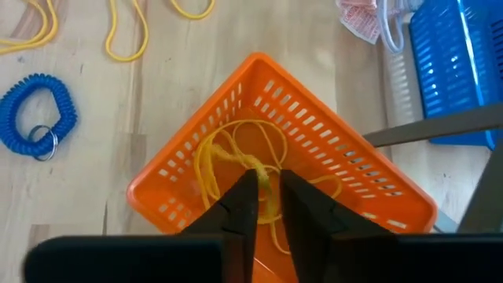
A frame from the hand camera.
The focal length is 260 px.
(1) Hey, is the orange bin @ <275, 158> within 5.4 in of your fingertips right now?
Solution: Yes.
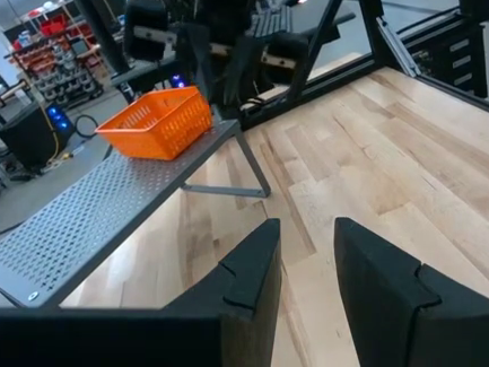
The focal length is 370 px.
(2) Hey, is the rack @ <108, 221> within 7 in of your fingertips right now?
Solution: No.
